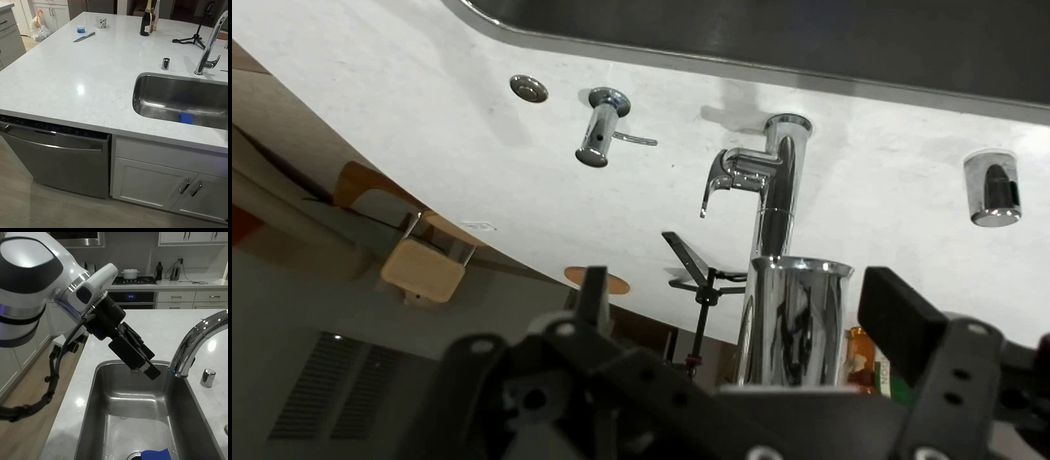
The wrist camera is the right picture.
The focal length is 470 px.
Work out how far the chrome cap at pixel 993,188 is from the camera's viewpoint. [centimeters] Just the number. 46.6
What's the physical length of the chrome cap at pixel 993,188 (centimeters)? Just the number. 7.8
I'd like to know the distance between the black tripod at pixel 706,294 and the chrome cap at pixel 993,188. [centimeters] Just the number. 61.6
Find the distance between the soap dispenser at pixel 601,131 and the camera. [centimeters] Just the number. 51.5
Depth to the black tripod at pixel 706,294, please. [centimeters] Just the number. 101.7
